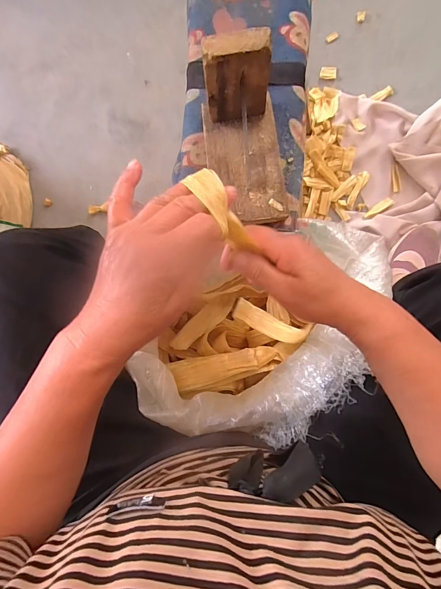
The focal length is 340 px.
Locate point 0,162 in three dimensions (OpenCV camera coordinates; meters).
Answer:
(-0.536, -0.321, 0.824)

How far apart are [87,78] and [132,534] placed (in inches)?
40.42

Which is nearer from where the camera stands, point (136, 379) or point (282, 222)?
point (282, 222)

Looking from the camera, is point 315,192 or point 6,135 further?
point 6,135

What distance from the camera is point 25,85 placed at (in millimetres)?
910

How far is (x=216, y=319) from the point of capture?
534mm

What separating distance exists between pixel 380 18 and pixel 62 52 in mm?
817

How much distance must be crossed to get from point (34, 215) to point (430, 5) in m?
1.09

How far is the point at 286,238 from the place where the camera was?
0.884 ft

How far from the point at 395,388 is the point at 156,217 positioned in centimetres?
23.6

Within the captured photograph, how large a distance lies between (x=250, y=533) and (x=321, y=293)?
171 millimetres

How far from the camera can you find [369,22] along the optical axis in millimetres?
818

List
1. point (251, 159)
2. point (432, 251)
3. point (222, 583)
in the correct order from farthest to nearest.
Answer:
point (432, 251), point (251, 159), point (222, 583)

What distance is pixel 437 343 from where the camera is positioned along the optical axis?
27.0cm

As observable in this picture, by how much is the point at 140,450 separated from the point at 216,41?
423 millimetres

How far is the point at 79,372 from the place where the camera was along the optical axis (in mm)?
232

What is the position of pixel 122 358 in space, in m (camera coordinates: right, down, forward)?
(-0.072, 0.047, 0.246)

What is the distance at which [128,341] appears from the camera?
0.777 ft

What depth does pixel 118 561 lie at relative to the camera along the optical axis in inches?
7.51

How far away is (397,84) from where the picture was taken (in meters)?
0.79

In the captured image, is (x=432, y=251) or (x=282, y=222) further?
(x=432, y=251)

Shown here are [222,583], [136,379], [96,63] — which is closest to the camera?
[222,583]

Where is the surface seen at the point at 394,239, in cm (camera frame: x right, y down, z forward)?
(39.2, -12.3, 76.2)
